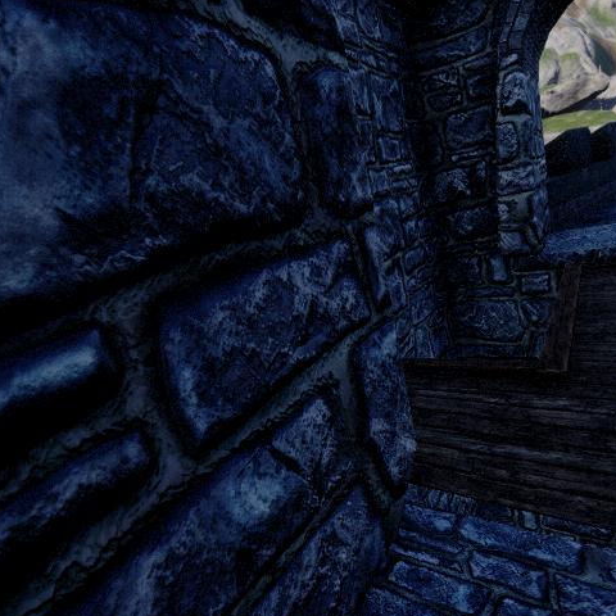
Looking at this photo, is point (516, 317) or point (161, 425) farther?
point (516, 317)

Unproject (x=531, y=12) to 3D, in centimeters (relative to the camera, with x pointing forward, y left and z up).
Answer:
(593, -310, 414)

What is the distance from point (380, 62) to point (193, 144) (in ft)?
20.0

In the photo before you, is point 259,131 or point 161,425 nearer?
point 161,425

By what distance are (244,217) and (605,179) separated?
12156 mm

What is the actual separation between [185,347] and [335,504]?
903 millimetres

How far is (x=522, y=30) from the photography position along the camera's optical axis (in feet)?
19.8

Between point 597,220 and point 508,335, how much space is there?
3.85m

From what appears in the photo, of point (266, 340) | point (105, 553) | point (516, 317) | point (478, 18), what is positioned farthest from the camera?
point (516, 317)

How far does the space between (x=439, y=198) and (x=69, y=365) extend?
291 inches

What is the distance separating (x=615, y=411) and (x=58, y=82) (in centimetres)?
304

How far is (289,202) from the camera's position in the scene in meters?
1.37

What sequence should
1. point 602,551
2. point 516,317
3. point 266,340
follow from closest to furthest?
point 266,340
point 602,551
point 516,317

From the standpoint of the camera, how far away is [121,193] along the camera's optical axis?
2.84 ft

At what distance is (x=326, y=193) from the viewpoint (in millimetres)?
1563

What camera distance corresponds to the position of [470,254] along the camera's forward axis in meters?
7.44

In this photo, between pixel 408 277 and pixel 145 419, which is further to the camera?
pixel 408 277

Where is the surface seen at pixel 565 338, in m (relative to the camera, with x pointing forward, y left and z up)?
(3.45, -2.05, -0.24)

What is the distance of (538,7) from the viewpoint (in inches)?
240

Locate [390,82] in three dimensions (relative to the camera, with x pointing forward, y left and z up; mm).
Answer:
(6335, -1239, 3436)

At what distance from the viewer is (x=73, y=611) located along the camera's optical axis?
75 centimetres

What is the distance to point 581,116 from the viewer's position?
221ft

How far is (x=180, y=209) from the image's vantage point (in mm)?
995
